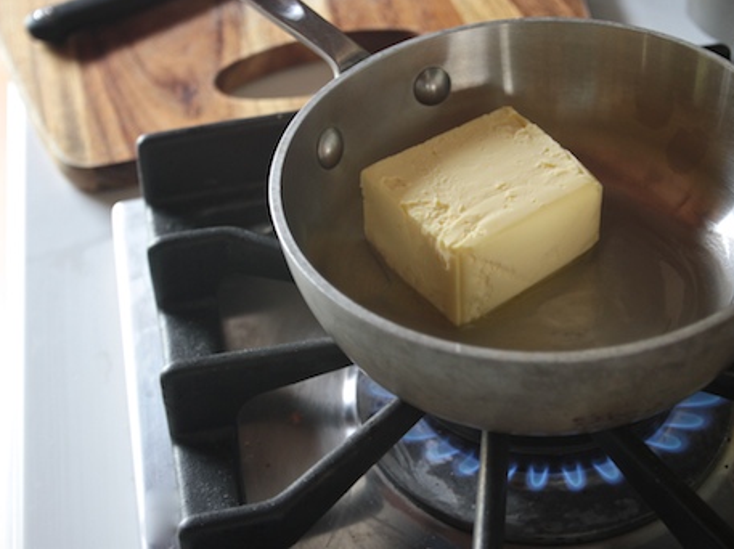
[INFO] breadth of the block of butter at x=481, y=214: 6.5 centimetres.
[INFO] physical length of the gas burner at x=546, y=469: 11.2 centimetres.
